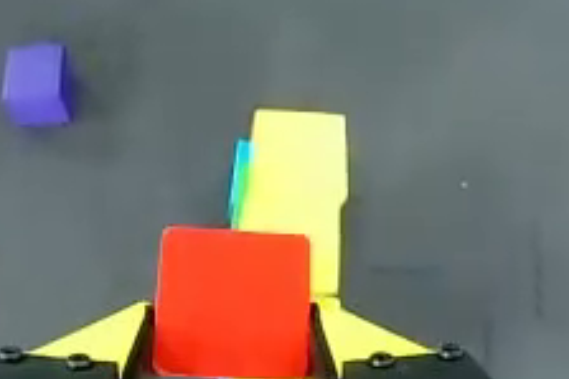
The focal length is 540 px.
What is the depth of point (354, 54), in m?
0.299
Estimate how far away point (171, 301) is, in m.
0.098
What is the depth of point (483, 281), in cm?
24.2
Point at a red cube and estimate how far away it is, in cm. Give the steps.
Position in the image: (237, 303)
Opposite edges: (153, 303), (311, 303)
Apparent size = 311 − 153 = 158 px
Physical size ≈ 3.0 cm
Depth = focal length × physical size ÷ apparent size = 540 × 3.0 ÷ 158 = 10.3 cm
